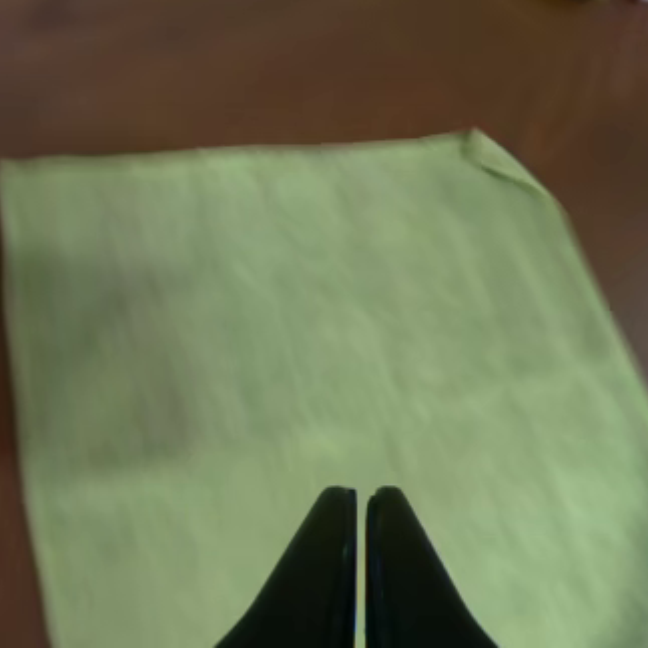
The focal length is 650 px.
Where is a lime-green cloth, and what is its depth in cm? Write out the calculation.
Position in the image: (309, 319)
Edge pixels: (21, 423), (642, 387)
Apparent span = sqrt((642 - 21)^2 + (423 - 387)^2) = 622 px
Actual span: about 31.3 cm
Depth = focal length * actual span / apparent span = 650 * 31.3 / 622 = 32.7 cm
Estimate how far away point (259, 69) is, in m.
0.392
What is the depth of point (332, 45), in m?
0.422
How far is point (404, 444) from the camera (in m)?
0.306
